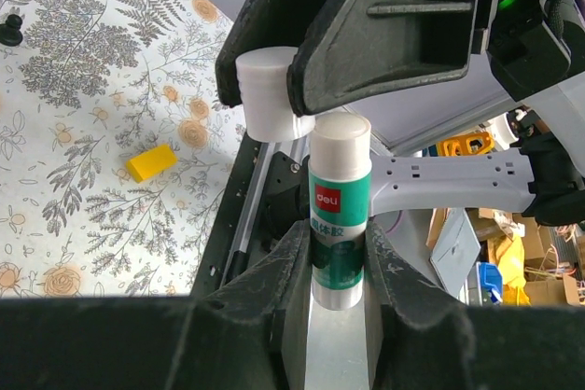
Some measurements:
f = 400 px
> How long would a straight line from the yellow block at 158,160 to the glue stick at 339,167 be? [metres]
about 0.379 m
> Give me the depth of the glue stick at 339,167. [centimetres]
about 11.5 cm
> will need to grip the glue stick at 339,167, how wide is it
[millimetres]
about 18 mm
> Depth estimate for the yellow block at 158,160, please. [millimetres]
about 436 mm
